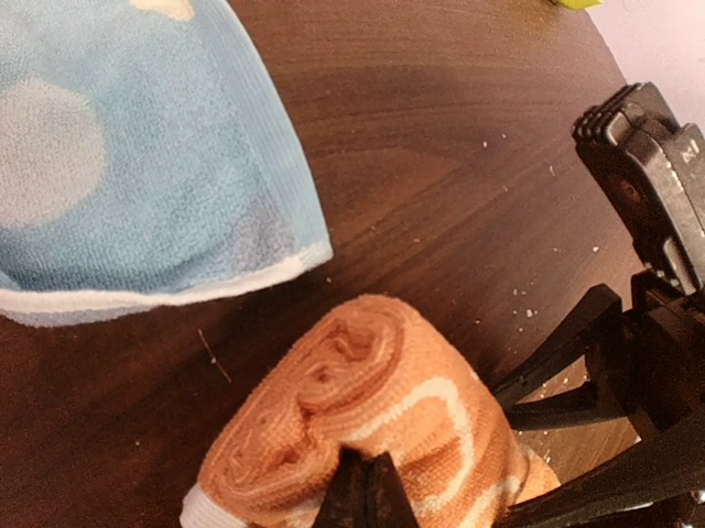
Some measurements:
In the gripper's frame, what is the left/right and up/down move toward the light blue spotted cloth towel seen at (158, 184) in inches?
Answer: Left 2.5 in, then up 2.8 in.
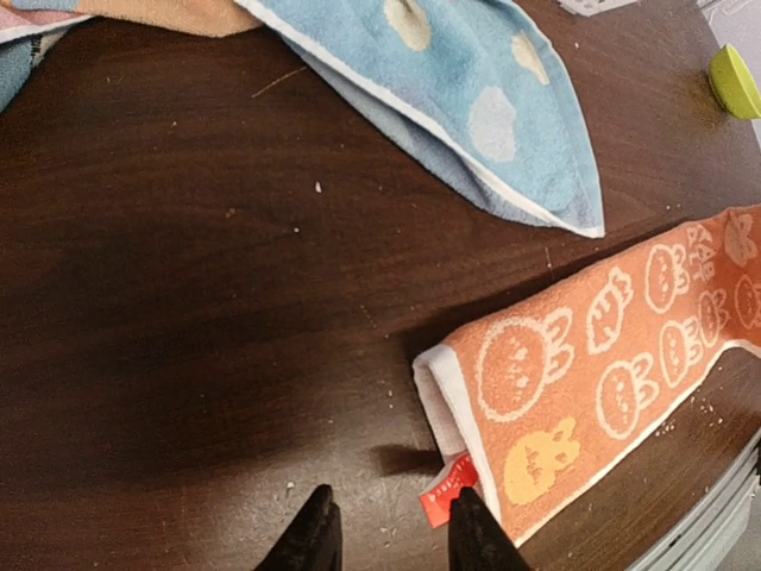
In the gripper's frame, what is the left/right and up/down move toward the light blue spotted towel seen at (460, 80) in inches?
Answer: Right 1.2 in, then up 4.4 in.
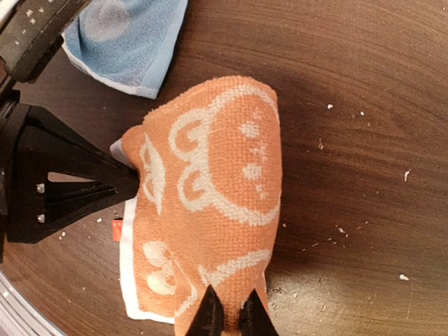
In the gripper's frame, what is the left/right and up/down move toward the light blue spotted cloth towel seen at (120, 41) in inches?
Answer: Left 3.5 in, then up 4.6 in.
